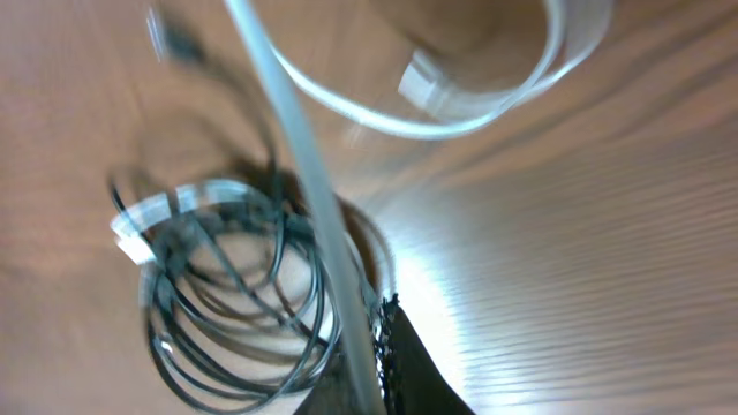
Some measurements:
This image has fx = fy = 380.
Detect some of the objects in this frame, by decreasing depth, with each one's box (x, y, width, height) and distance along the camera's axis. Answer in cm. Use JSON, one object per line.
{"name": "black cable", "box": [108, 18, 232, 397], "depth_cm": 27.0}
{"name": "white cable", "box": [272, 0, 294, 141], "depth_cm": 21.2}
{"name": "white cable", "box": [224, 0, 162, 415], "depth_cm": 8.2}

